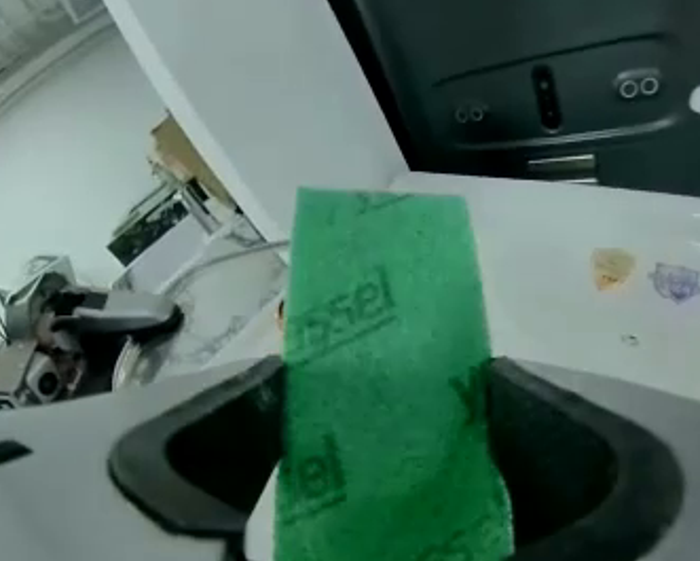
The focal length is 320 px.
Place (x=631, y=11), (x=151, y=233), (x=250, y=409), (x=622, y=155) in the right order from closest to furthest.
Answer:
(x=250, y=409) → (x=631, y=11) → (x=622, y=155) → (x=151, y=233)

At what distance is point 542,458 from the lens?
0.080 m

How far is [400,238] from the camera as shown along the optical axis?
11.3cm

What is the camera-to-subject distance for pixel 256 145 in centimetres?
37.4

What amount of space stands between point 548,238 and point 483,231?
0.252ft

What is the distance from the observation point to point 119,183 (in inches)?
99.93

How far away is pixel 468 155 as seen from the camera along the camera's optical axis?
1.530 ft

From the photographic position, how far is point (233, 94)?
335mm

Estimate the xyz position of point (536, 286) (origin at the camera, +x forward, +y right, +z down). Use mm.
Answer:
(267, 169, 12)

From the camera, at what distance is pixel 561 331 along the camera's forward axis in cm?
26.5

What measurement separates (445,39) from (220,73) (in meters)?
0.297

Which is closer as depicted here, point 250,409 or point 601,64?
point 250,409

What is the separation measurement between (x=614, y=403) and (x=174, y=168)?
1.669 m

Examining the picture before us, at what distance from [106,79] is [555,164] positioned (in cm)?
346.5

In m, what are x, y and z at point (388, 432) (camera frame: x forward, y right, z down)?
(0.108, 0.012, 0.053)

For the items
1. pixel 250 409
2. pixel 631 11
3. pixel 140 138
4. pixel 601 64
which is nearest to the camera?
pixel 250 409

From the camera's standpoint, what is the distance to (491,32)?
0.954 ft

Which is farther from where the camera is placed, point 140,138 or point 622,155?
point 140,138

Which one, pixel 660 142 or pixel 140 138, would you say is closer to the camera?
pixel 660 142

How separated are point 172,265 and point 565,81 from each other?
1.152 meters

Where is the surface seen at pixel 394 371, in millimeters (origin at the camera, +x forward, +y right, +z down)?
(110, 15, 31)

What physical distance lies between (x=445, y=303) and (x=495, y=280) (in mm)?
221

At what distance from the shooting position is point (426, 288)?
11.1 centimetres
